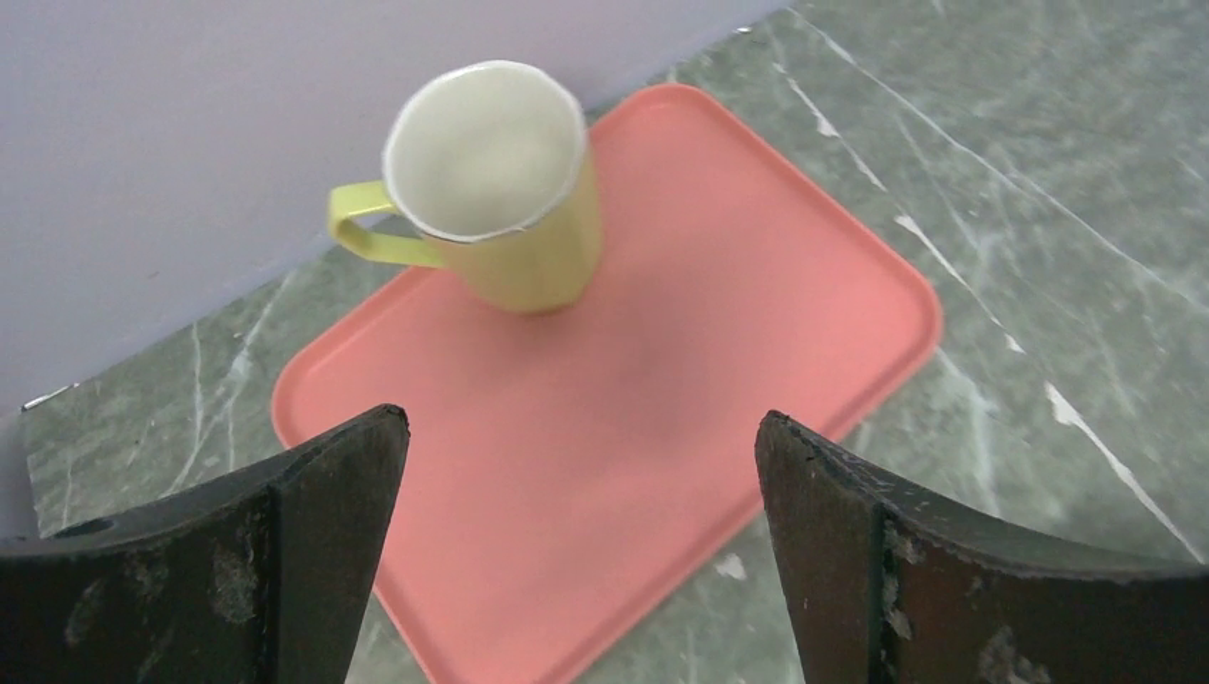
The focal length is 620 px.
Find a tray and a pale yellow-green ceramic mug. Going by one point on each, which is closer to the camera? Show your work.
Tray: at (580, 490), depth ≈ 30.7 cm
Pale yellow-green ceramic mug: at (489, 177), depth ≈ 26.4 cm
Comparison: 26.4 < 30.7
Closer: pale yellow-green ceramic mug
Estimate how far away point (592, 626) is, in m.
0.286
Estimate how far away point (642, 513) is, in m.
0.300
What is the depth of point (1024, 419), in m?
0.295
